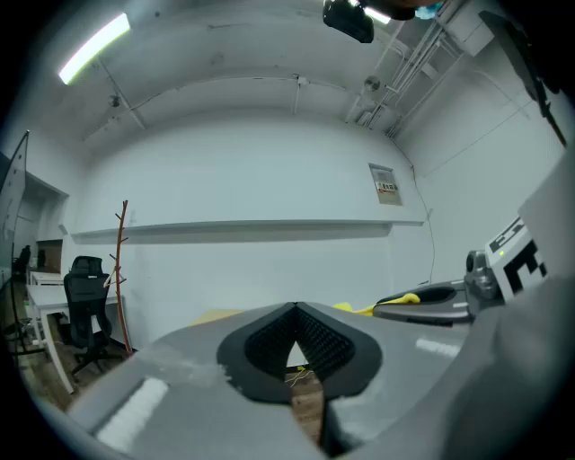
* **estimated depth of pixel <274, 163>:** 118.6 cm
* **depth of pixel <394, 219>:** 124.1 cm
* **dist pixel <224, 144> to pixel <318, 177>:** 102.0 cm
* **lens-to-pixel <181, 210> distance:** 97.8 cm
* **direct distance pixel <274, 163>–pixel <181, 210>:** 92.9 cm
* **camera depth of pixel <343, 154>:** 133.7 cm
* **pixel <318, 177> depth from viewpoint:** 121.2 cm
